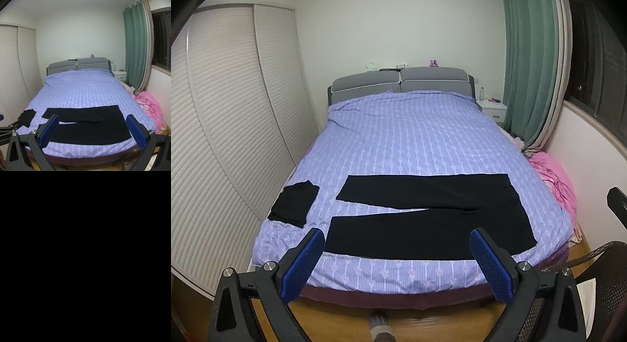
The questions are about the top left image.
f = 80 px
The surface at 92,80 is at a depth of 1.63 meters.
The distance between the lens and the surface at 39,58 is 2.36 meters.
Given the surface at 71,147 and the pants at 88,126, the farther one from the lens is the pants at 88,126.
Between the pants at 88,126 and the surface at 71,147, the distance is 0.25 meters.
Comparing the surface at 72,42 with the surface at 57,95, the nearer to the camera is the surface at 57,95.
